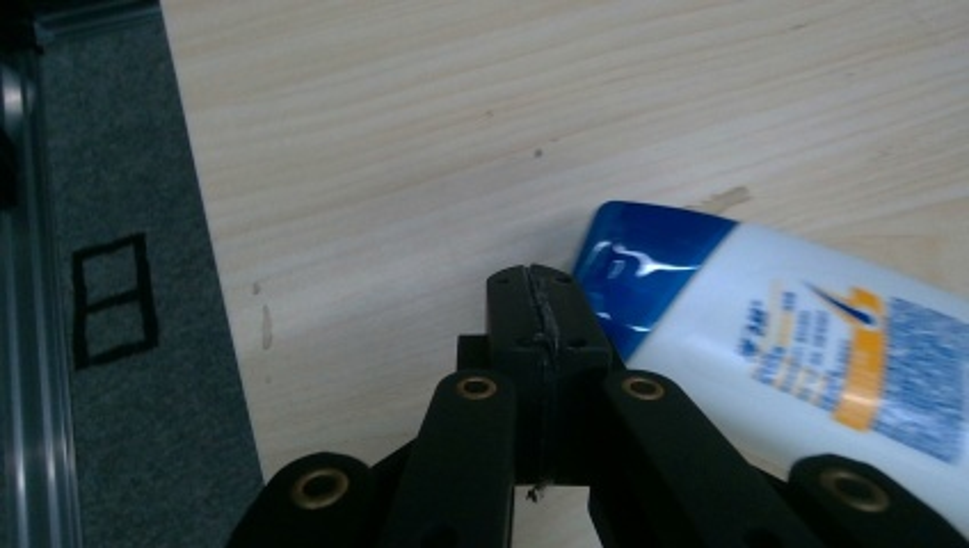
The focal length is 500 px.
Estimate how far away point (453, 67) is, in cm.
17.9
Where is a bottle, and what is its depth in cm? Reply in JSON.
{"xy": [810, 343], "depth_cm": 11.4}
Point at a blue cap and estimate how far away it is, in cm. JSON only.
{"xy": [650, 243], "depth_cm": 12.8}
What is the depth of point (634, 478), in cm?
6.1
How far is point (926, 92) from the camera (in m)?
0.18
